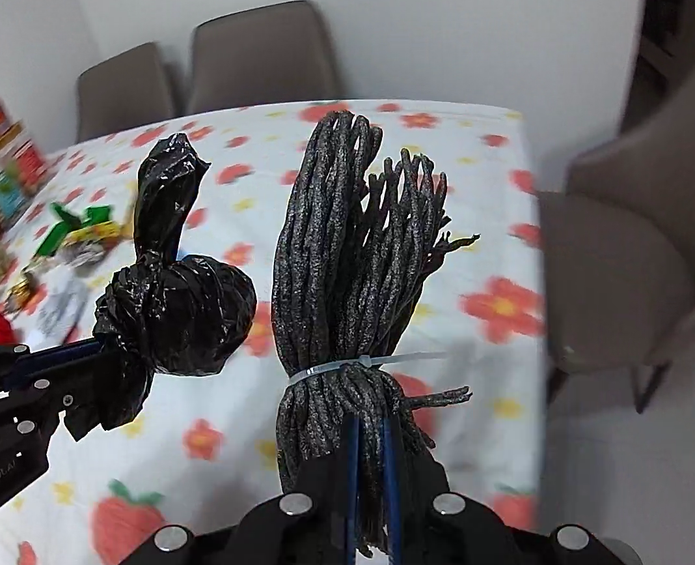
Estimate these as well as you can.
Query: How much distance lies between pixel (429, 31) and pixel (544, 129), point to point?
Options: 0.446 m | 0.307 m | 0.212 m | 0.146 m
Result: 0.446 m
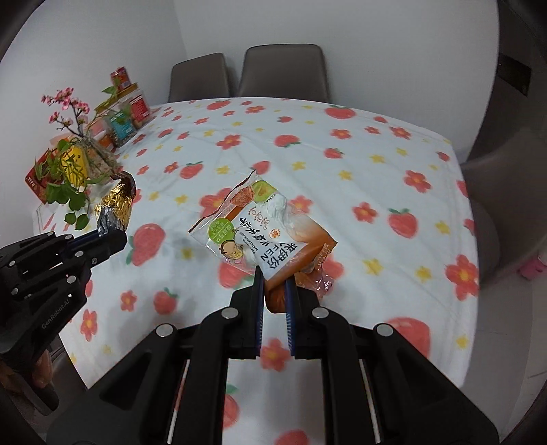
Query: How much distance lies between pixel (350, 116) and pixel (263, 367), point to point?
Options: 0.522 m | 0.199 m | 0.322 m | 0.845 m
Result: 0.522 m
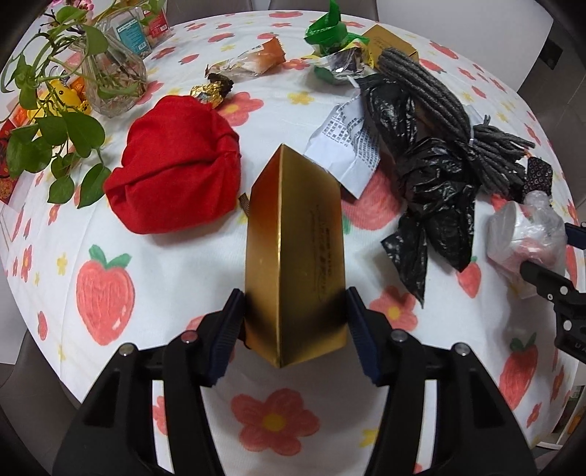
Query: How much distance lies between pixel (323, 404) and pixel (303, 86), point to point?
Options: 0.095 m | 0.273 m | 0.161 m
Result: 0.273 m
